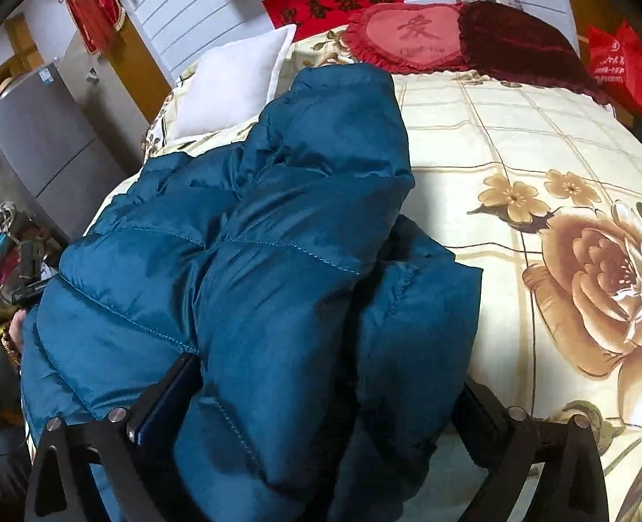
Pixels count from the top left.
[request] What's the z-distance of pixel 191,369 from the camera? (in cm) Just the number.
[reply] 8.7
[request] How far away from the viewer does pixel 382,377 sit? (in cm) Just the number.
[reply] 8.1
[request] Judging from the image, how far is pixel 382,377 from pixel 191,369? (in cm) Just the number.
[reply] 7.0
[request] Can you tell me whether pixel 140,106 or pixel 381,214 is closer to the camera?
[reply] pixel 381,214
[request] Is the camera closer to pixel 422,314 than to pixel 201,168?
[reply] yes
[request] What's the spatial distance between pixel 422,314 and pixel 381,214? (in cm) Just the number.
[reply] 4.4
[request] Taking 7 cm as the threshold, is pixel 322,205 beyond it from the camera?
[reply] yes
